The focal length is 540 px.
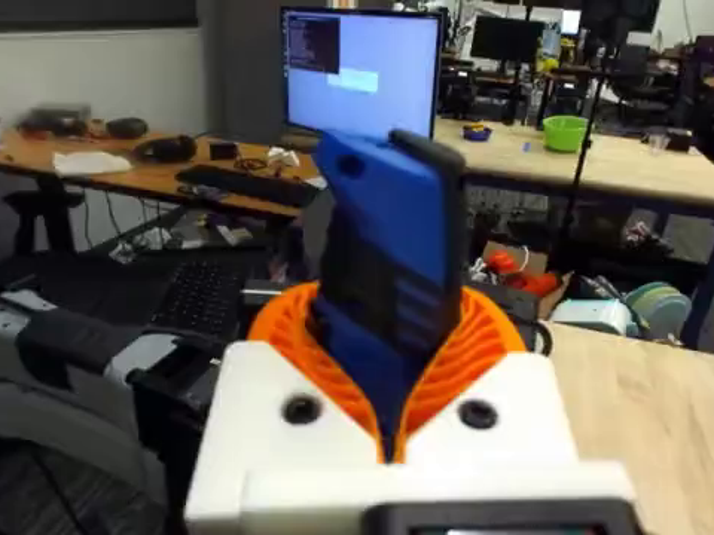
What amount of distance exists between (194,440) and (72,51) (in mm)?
3222

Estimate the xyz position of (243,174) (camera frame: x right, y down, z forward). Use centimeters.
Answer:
(-41.1, -33.7, 197.3)

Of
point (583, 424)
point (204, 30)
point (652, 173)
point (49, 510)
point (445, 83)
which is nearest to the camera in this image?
point (583, 424)

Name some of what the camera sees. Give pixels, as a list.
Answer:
- screwdriver (387, 253)

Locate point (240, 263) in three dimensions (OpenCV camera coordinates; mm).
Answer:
(-221, -7, 1037)

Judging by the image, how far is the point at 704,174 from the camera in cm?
263.8

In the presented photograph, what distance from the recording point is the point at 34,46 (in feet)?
8.922

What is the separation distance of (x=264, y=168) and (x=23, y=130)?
122.0cm

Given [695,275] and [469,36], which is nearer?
[695,275]

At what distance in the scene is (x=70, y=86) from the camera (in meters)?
2.978

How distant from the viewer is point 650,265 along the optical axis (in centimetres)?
241.5

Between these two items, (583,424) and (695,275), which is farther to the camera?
(695,275)

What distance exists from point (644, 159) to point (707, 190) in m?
0.562

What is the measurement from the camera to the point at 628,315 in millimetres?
983

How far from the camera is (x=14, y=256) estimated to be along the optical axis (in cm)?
212.0

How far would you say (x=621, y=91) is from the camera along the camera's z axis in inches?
244.02

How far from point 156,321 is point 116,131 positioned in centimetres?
185.6

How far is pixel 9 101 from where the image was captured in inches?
102.84
